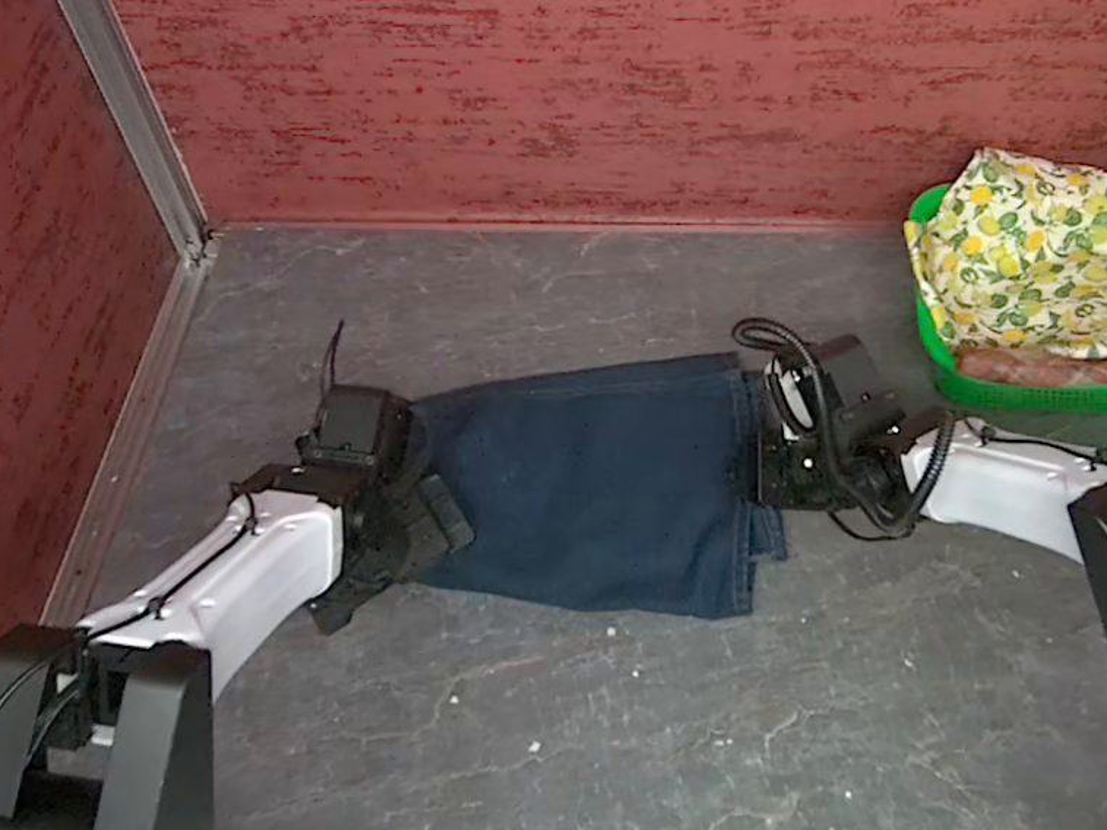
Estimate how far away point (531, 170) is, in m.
1.21
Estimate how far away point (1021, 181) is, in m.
1.13
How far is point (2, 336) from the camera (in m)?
0.91
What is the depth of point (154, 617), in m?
0.50
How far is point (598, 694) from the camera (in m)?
0.89
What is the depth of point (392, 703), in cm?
88.5
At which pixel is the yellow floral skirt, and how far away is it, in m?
(1030, 257), 1.148 m
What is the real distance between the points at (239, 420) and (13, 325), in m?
0.22
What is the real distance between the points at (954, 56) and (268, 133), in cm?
74.2
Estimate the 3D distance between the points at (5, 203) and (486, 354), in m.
0.46
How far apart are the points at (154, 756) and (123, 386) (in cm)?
79.6
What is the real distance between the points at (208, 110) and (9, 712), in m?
0.83
